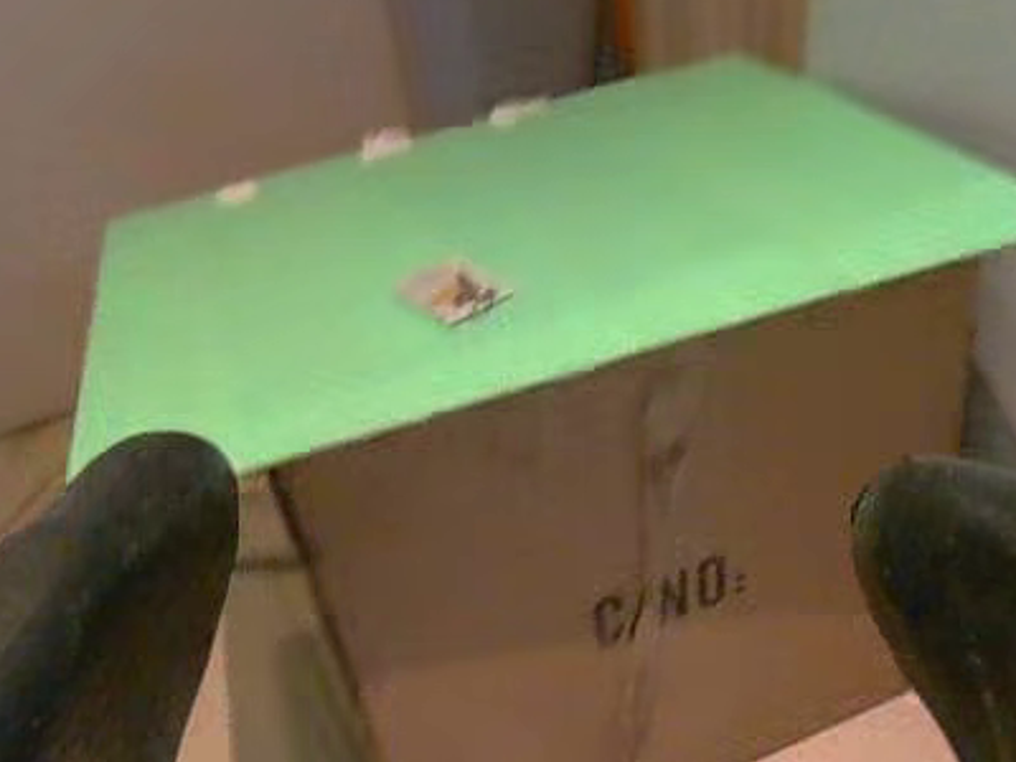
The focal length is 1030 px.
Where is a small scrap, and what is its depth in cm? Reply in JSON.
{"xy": [450, 288], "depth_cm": 66.1}
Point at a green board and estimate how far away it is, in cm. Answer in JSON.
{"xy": [547, 262], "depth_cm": 66.9}
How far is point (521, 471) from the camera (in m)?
0.630
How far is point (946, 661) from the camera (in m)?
0.086
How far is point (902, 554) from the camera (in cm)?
9.2
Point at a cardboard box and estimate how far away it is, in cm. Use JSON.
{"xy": [679, 567], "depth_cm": 74.0}
